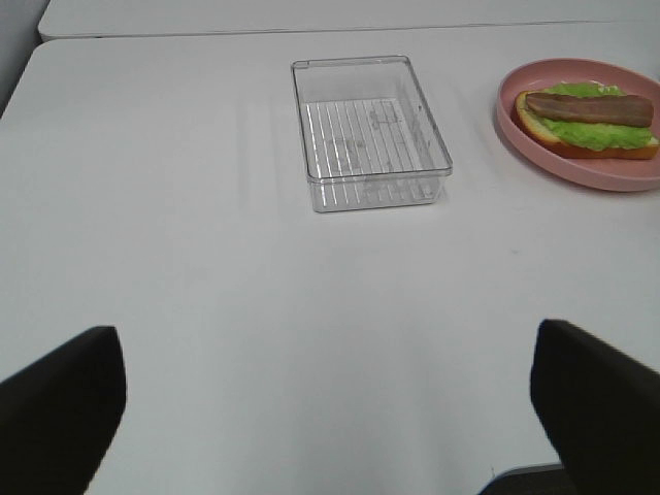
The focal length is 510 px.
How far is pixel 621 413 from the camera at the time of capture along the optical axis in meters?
0.090

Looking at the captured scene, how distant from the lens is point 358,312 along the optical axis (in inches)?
16.16

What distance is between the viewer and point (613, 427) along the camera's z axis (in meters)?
0.092

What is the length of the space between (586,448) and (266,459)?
275mm

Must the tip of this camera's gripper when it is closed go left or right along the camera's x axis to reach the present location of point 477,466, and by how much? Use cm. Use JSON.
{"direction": "right", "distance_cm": 9.8}

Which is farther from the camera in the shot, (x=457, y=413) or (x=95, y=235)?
(x=95, y=235)

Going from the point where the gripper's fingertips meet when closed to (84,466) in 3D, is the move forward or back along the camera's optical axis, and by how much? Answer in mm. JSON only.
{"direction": "back", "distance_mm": 19}

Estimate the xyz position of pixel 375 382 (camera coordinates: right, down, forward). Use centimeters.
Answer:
(3.5, 11.5, 37.3)

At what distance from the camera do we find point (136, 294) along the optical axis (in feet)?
1.372

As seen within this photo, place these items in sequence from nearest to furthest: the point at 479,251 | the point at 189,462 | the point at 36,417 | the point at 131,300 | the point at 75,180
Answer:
the point at 36,417 → the point at 189,462 → the point at 131,300 → the point at 479,251 → the point at 75,180

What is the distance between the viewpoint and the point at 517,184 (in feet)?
1.681

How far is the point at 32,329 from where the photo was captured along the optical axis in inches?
15.55

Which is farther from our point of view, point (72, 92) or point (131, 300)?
point (72, 92)

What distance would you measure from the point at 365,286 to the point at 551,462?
0.590 feet

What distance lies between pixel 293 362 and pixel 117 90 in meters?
0.405

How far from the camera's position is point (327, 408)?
0.359m

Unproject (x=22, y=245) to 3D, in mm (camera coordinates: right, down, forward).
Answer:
(-266, 18, 448)

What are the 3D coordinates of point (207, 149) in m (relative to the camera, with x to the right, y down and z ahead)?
(-0.126, -0.080, 0.536)

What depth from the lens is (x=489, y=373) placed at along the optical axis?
0.379 metres

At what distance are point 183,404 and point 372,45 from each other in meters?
0.509

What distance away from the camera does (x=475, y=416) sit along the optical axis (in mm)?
359

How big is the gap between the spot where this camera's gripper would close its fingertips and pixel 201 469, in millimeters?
259

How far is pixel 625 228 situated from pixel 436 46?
339 mm

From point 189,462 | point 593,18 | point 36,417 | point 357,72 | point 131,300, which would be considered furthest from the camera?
point 593,18

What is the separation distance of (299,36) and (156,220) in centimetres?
35.1

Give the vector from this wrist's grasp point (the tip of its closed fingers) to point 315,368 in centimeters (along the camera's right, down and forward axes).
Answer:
(-0.9, 7.5, 25.8)

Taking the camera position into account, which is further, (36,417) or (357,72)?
(357,72)
